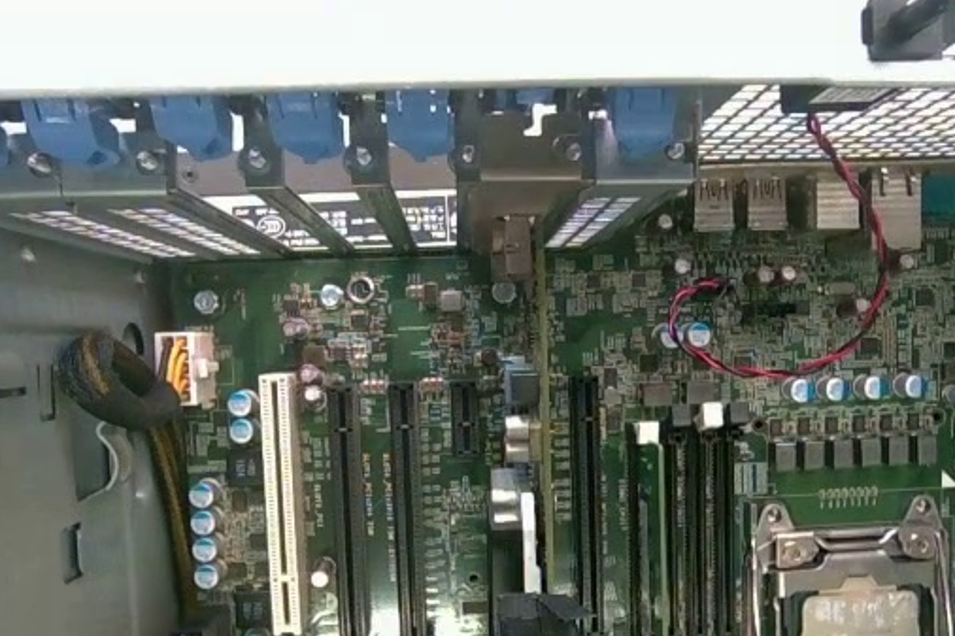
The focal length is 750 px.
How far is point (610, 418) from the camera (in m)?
0.26
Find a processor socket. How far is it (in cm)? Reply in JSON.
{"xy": [859, 631], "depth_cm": 26.1}
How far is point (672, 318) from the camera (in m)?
0.22
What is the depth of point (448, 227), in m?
0.21
